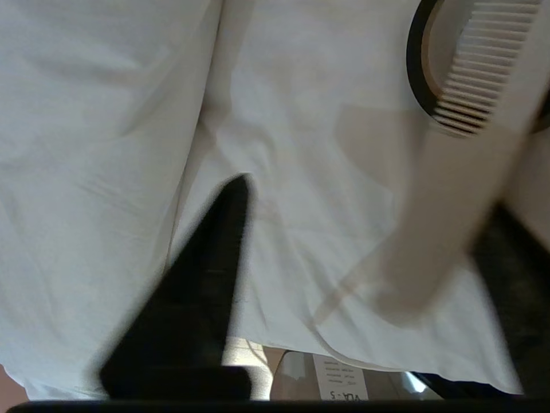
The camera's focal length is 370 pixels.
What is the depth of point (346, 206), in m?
0.171
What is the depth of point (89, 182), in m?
0.189
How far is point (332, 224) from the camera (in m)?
0.178
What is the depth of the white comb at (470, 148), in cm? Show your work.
Physical span ~ 2.6 cm
Edges: (428, 131), (511, 166)
Span in the image = sqrt((511 - 428)**2 + (166 - 131)**2) = 90 px
Distance from the camera = focal length * physical span / span in the image = 370 * 2.6 / 90 = 10.7 cm
